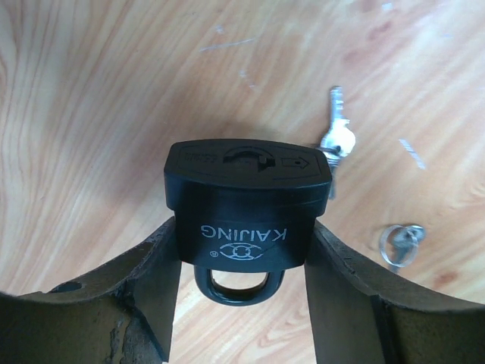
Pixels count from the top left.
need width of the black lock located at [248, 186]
51 mm

